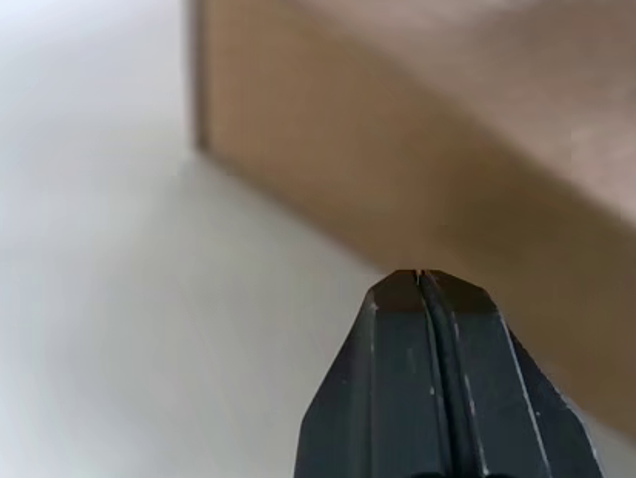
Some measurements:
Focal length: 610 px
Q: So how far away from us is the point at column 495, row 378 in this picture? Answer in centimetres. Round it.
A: 6
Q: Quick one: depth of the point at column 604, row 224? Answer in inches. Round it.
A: 3
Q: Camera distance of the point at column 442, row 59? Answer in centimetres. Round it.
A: 8
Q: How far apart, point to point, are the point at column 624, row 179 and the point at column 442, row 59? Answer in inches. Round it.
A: 1
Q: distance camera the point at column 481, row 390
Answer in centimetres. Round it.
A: 6
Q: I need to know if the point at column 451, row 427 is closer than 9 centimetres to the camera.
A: Yes
